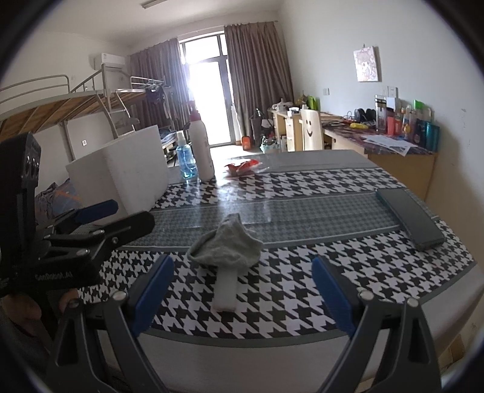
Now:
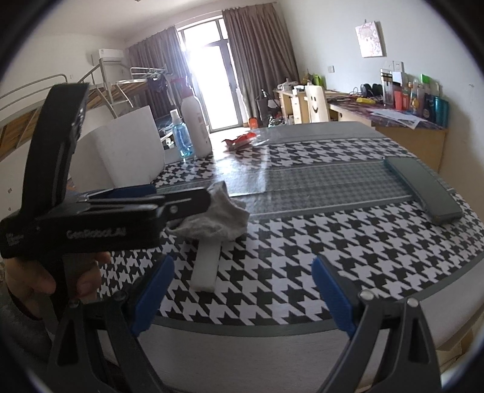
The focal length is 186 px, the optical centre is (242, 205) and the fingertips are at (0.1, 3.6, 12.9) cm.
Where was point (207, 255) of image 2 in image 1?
[226, 280]
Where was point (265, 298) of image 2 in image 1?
[279, 315]
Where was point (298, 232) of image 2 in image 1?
[303, 260]
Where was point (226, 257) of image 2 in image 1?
[242, 281]
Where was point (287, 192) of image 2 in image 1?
[291, 223]
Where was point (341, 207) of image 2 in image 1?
[338, 238]
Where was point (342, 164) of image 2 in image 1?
[338, 196]
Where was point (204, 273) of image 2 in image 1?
[224, 295]
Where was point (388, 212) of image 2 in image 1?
[378, 241]
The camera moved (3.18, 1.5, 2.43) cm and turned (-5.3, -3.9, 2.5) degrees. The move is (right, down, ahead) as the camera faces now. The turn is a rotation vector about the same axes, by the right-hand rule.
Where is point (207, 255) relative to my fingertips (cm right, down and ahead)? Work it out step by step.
Match in image 1: (226, 280)
Lens distortion: small
Without the rotation = (226, 280) rotated by (5.3, 3.9, -2.5) degrees = (242, 261)
Parallax in x = 242 - 207 = 35 px
Pixels from centre = 242 - 242 = 0 px
Depth = (focal length · move right - pixels from centre · move ahead) / parallax = (186 · 3.18 - 0 · 2.43) / 35 = (591.48 - 0) / 35 = 591.48 / 35 = 16.9 cm
Right of the camera ≈ -3.3 cm
Down from the camera ≈ 4.7 cm
From the fingertips = (right, down, depth) - fingertips = (-3.3, 4.7, 16.9) - (0.1, 3.6, 12.9) = (-3.4, 1.1, 4.0) cm
Is that point where the fingertips would close? no
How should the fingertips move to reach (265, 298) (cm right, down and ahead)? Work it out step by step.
Match in image 1: (279, 315)
Lens distortion: too large to triangulate
Estimated depth ≈ 13.2 cm
Right of the camera ≈ 1.8 cm
Down from the camera ≈ 7.2 cm
From the fingertips = (right, down, depth) - fingertips = (1.8, 7.2, 13.2) - (0.1, 3.6, 12.9) = (1.7, 3.6, 0.3) cm
Is that point where the fingertips would close? no
